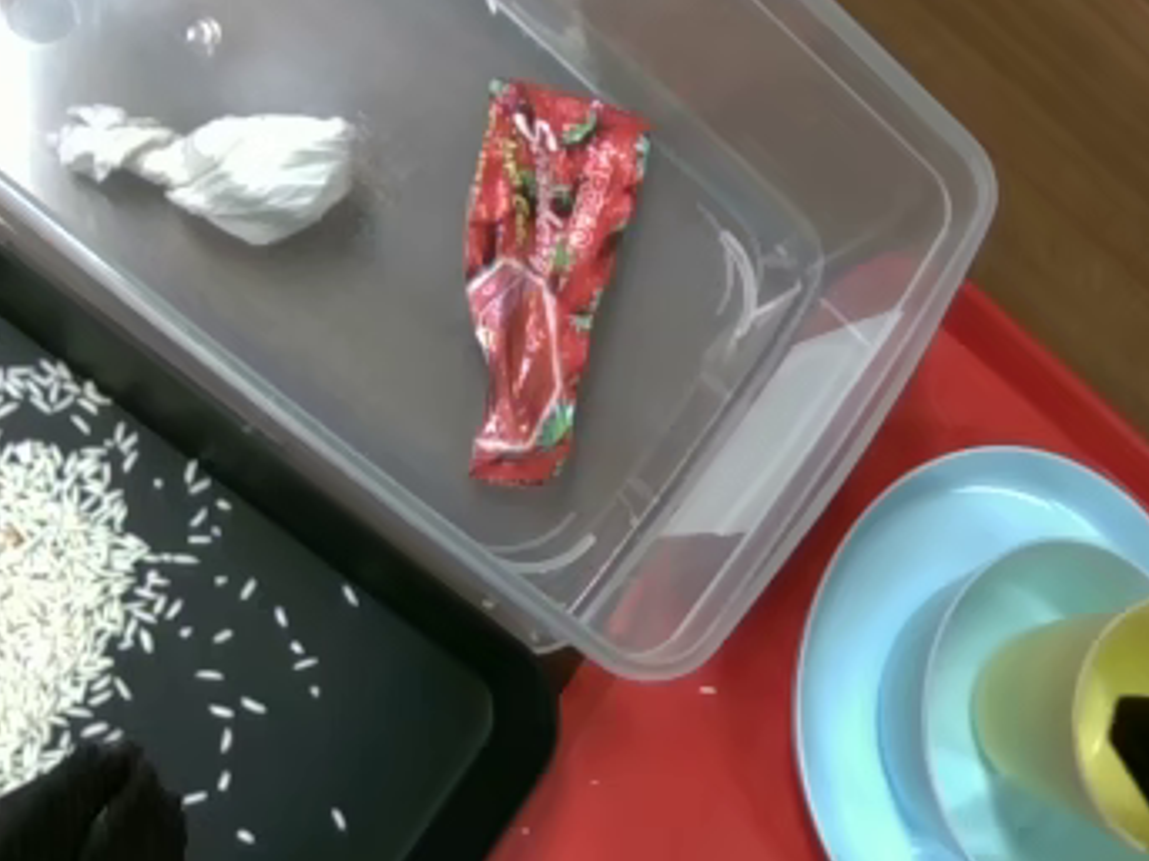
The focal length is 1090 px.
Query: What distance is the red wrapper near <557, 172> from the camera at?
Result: 36.1 cm or so.
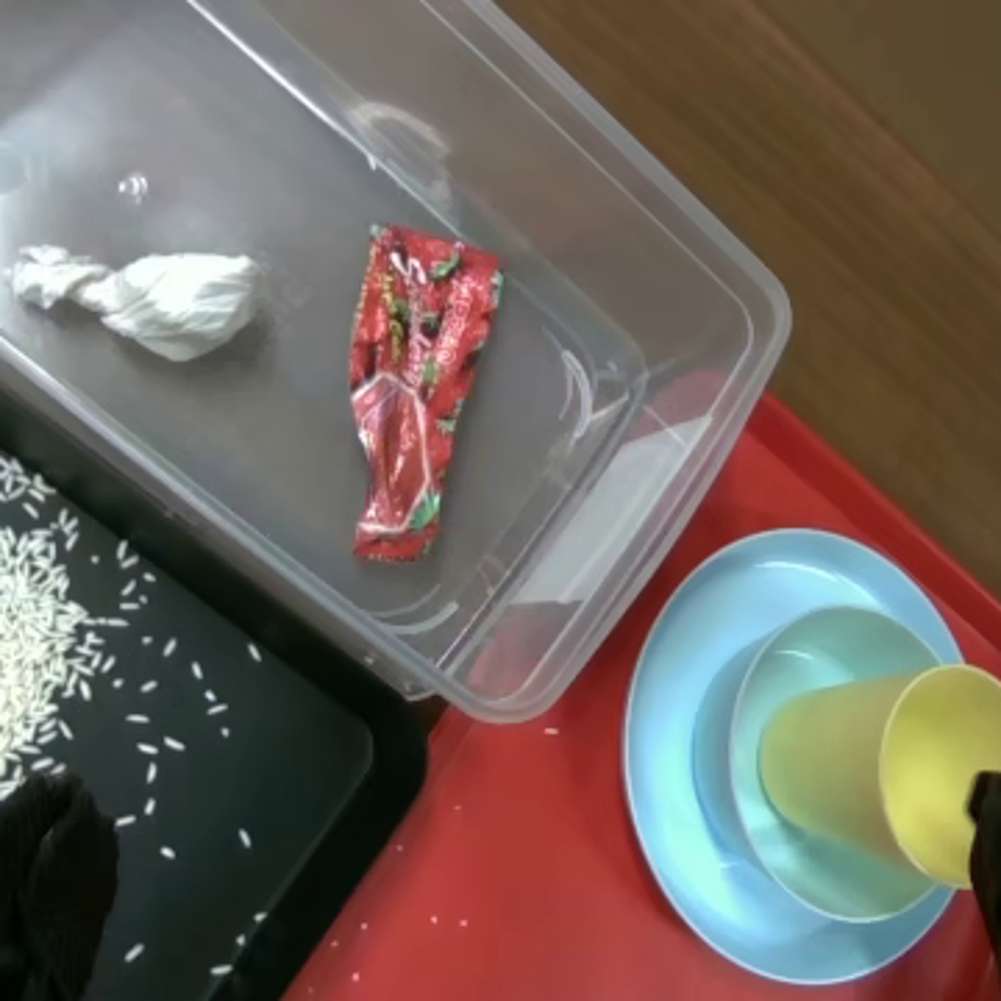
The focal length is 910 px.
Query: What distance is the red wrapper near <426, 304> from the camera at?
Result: 36.1 cm or so.
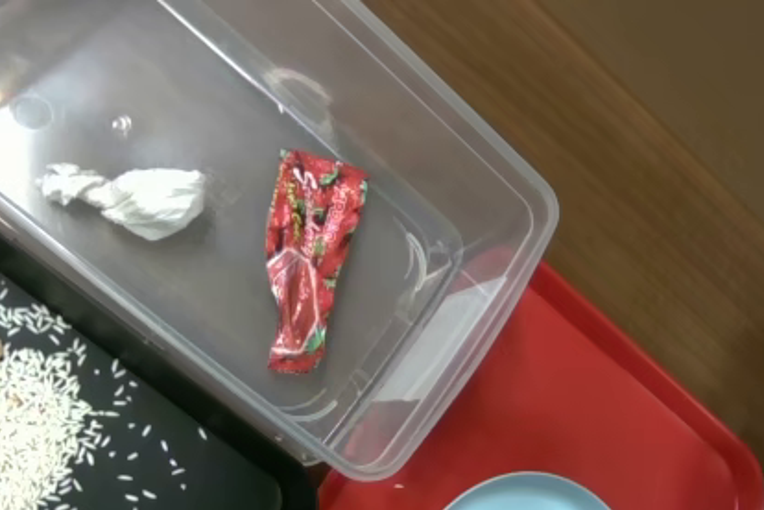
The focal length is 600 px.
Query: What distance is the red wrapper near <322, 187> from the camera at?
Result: 36.3 cm or so.
